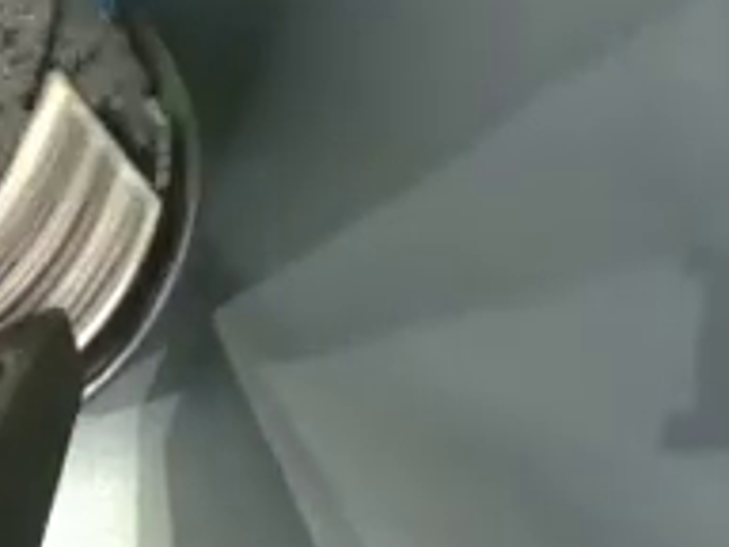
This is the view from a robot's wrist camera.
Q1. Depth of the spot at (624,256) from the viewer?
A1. 0.146 m

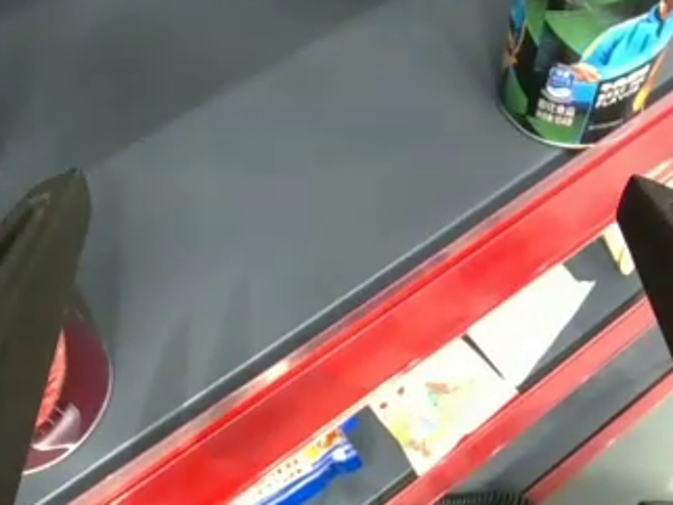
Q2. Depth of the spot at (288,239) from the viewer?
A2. 0.295 m

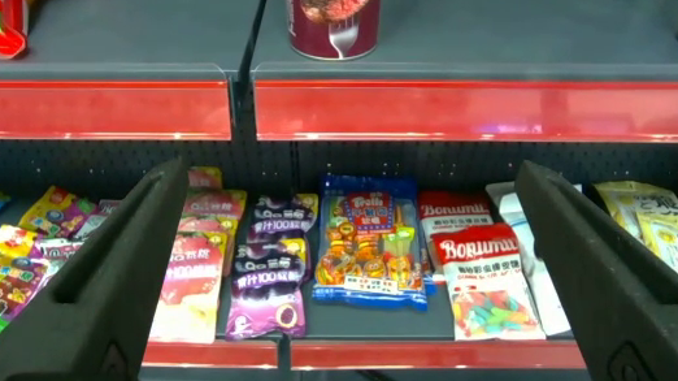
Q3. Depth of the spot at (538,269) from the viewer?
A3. 0.617 m

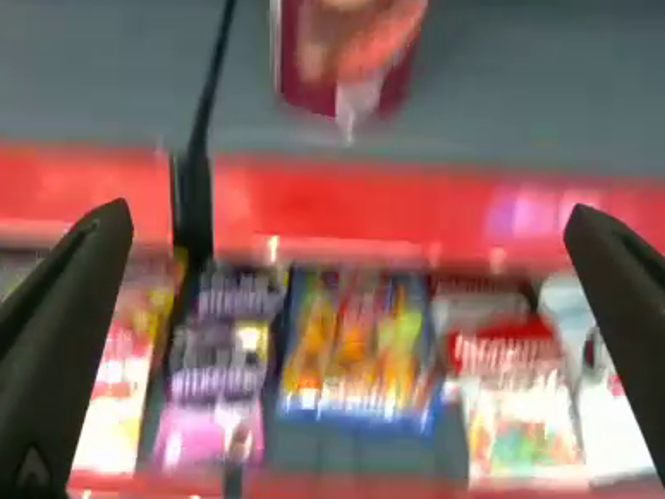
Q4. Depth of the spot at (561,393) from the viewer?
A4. 0.582 m

